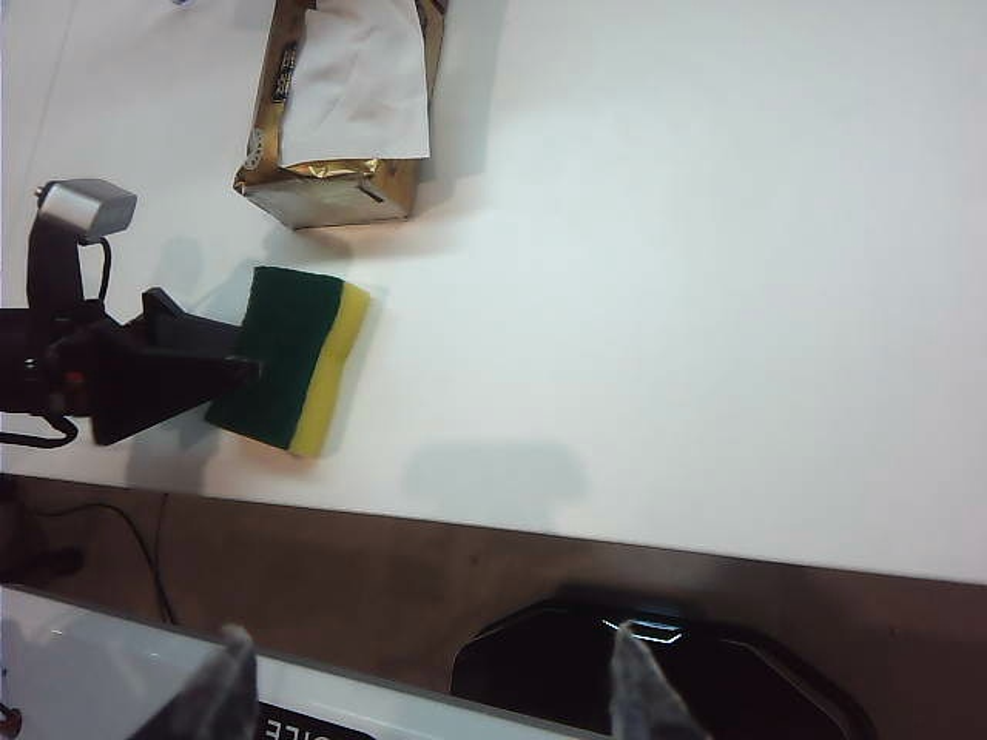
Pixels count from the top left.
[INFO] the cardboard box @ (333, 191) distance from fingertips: 35.0 cm.
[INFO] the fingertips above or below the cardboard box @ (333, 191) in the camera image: Below.
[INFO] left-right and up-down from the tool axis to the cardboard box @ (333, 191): Left by 9.5 cm; down by 4.3 cm.
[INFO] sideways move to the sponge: Left by 11.3 cm.
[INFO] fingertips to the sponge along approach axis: 29.8 cm.
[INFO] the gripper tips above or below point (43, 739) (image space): Above.
